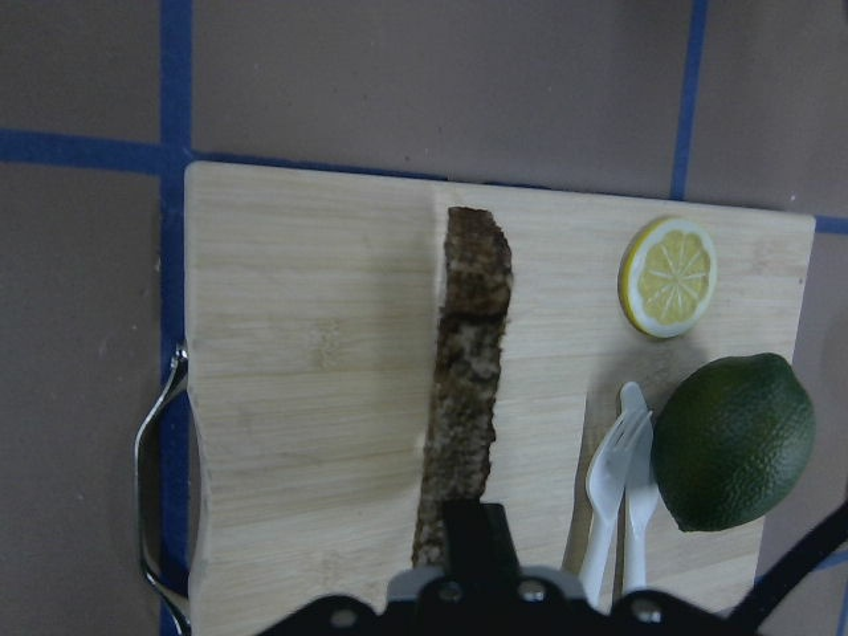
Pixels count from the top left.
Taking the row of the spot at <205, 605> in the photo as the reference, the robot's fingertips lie above it.
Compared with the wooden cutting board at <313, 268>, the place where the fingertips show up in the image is lower.
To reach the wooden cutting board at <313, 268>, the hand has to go left.
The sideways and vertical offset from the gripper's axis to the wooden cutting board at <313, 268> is 0.054 m to the left and 0.068 m up.
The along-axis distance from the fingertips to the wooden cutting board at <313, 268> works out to 0.073 m.
